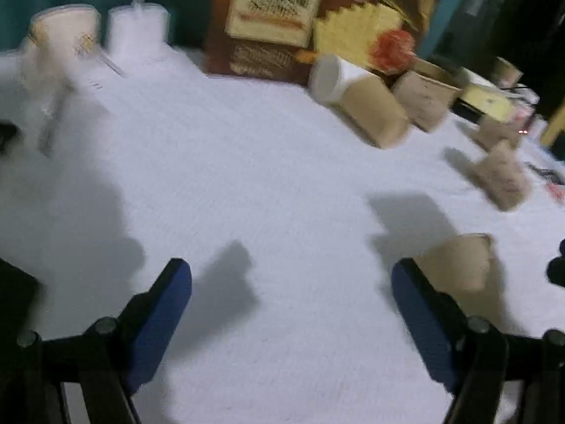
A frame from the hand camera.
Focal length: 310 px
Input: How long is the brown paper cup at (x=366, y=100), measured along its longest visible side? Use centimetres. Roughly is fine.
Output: close to 10 centimetres
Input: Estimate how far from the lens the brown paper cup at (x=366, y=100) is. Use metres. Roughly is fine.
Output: Around 0.37 metres.
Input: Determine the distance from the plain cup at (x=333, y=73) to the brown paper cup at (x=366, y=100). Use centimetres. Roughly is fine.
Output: I'd say 6 centimetres.
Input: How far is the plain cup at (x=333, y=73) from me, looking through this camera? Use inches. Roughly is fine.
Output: I'd estimate 15 inches.
